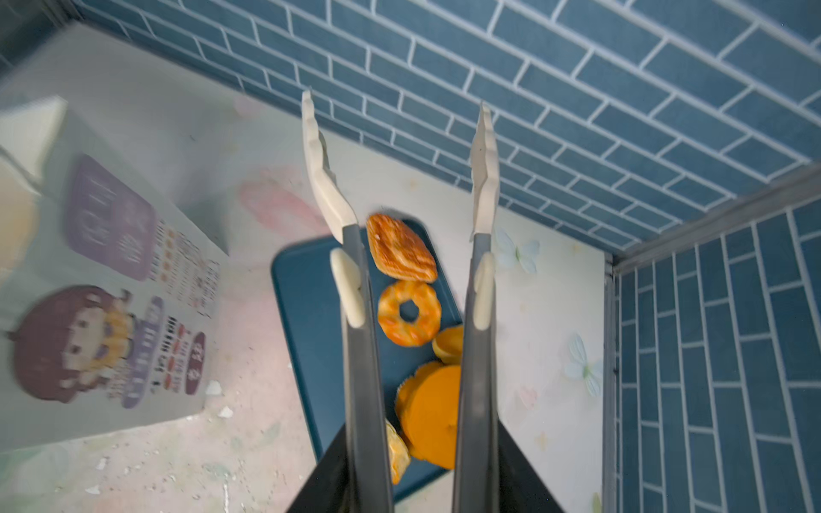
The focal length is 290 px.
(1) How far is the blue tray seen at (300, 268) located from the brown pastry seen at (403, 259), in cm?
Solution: Approx. 17 centimetres
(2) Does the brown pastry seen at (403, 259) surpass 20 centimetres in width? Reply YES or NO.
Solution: NO
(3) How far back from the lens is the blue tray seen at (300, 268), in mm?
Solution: Approx. 477 millimetres
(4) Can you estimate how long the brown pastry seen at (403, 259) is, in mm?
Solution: Approx. 138 millimetres
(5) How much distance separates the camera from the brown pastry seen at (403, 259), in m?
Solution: Approx. 0.46 metres
